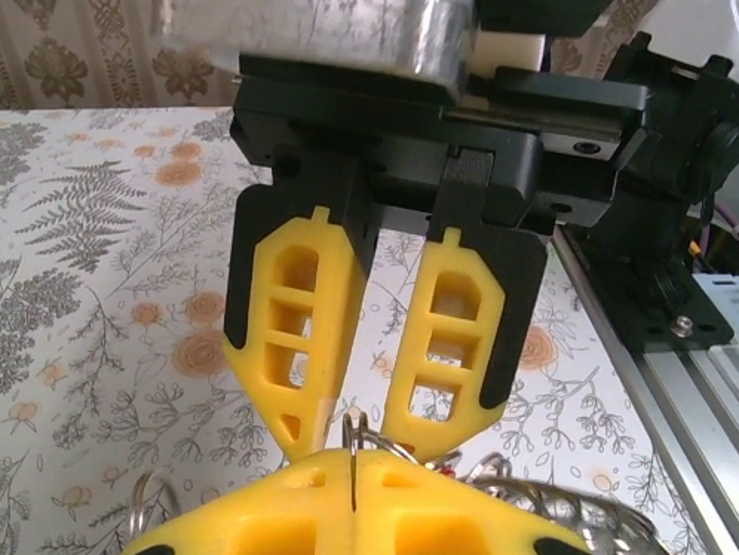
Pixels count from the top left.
Operator: how far between the point at (336, 23) and the point at (207, 416)
I need it in centimetres. Reply in plain English.
Robot: The point at (336, 23) and the point at (207, 416) are 29.2 cm apart.
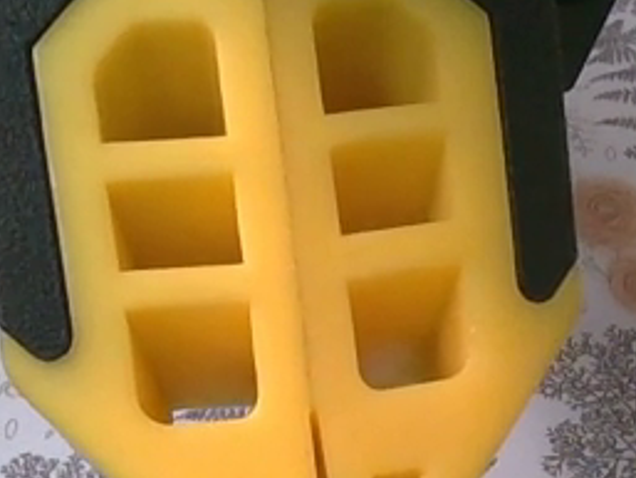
Operator: how far between the point at (434, 28) and the point at (352, 328)
I need it in centimetres. Reply in plain English.
Robot: The point at (434, 28) and the point at (352, 328) are 2.7 cm apart.
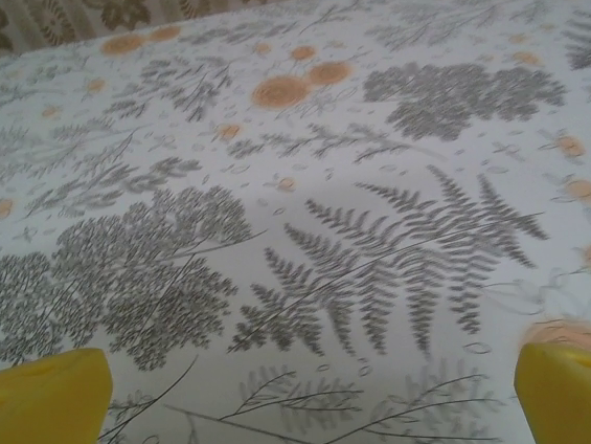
Operator: how far between the point at (295, 98) and the point at (343, 12)
I need it in centimetres. Reply in plain English.
Robot: The point at (295, 98) and the point at (343, 12) are 13.8 cm apart.
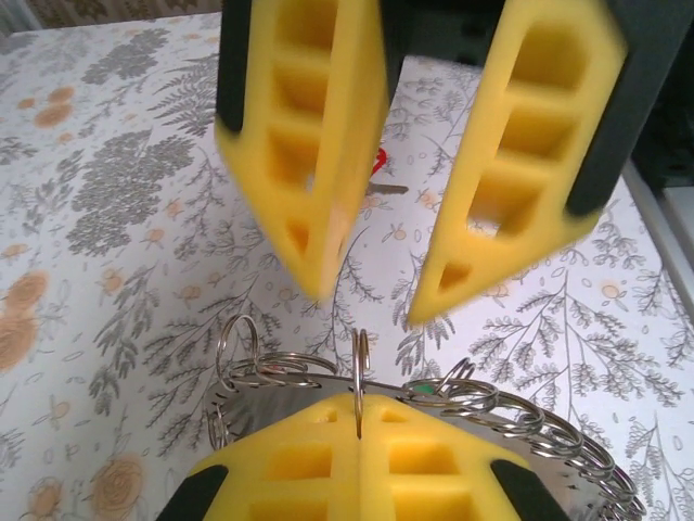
Operator: how far between the point at (146, 304) and the point at (141, 257)
I need it in centimetres. Reply in plain English.
Robot: The point at (146, 304) and the point at (141, 257) are 4.5 cm apart.
